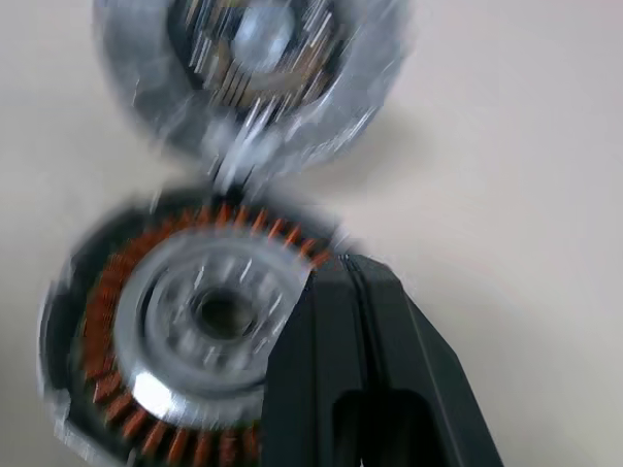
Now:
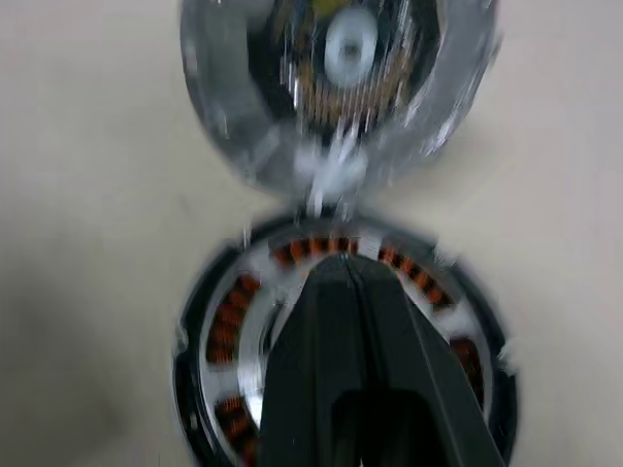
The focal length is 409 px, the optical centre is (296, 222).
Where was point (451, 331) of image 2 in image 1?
hidden
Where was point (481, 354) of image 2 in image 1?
hidden
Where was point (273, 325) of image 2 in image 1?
[148, 304]
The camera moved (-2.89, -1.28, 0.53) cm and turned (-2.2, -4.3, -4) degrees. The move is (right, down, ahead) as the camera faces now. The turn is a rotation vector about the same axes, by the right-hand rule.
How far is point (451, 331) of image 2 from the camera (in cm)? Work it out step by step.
In image 1: hidden, so can't triangulate
Depth ≈ 10.6 cm
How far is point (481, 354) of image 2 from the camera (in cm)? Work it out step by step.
In image 1: hidden, so can't triangulate
Depth ≈ 10.2 cm
